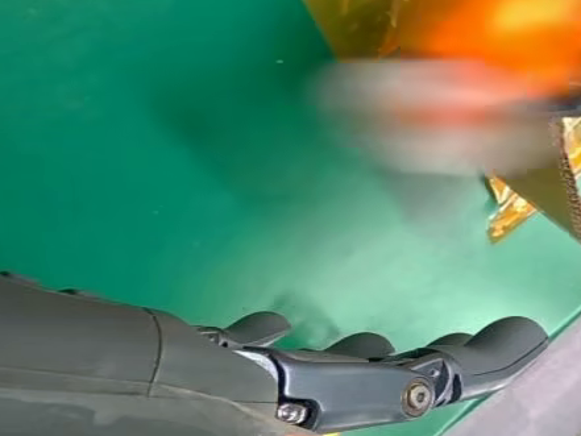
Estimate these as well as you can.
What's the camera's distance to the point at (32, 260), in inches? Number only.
10.1
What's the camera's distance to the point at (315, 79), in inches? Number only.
10.8
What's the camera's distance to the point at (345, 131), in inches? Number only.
11.6
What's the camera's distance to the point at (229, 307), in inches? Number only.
12.3
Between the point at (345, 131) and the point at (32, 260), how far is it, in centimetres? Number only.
15.6
